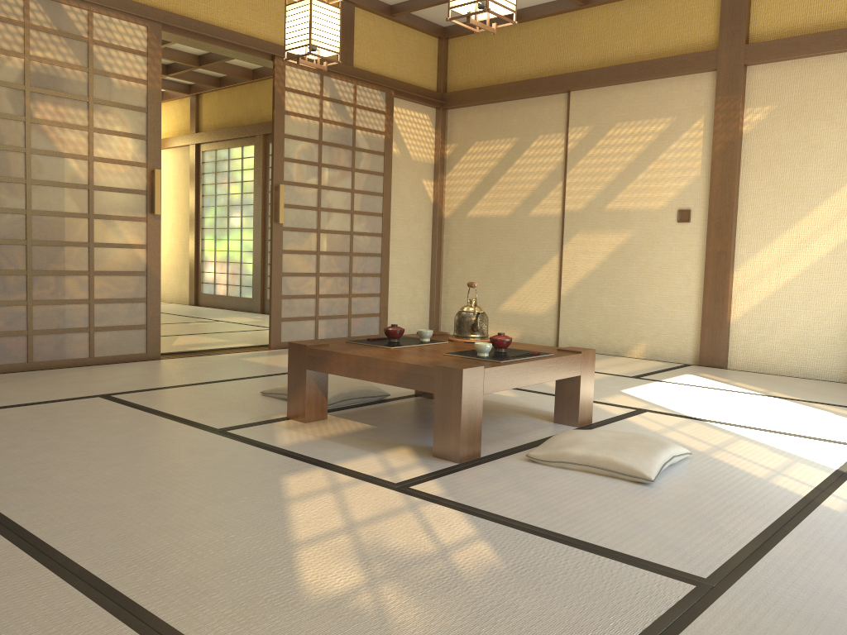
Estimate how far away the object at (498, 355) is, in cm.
315.9
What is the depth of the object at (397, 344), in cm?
350.4
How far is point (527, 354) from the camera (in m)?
3.110
